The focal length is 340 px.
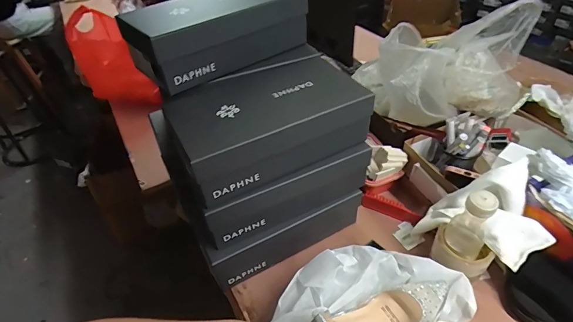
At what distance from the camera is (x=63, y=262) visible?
1444 millimetres

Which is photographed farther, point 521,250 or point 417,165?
point 417,165

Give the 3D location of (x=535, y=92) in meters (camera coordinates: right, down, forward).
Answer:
(0.564, -0.155, 0.773)

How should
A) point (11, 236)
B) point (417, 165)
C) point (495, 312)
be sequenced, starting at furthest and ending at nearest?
point (11, 236)
point (417, 165)
point (495, 312)

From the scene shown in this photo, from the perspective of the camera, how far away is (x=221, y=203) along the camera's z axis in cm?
50.9

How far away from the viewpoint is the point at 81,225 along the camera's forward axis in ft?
4.876

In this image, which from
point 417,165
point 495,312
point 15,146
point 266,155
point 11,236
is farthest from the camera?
point 15,146

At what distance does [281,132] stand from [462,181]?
34.1 centimetres

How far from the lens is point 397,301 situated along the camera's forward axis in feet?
1.771

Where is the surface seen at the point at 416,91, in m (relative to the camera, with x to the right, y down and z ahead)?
(0.274, -0.145, 0.719)

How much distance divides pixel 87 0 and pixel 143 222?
1.404 meters

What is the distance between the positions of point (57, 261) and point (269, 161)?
1.400 metres

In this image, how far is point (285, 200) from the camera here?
0.564 m

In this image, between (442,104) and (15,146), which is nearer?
(442,104)

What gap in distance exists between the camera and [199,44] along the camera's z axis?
1.739 feet

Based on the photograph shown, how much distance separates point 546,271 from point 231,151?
1.724ft

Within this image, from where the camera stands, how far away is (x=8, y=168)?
1957 mm

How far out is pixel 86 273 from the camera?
142.3 centimetres

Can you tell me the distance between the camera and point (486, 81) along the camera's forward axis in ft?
2.346

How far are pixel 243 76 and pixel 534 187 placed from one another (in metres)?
0.518

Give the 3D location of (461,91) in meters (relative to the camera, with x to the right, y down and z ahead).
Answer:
(0.380, -0.151, 0.743)

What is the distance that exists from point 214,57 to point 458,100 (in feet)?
1.787

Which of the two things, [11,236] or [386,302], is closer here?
[386,302]
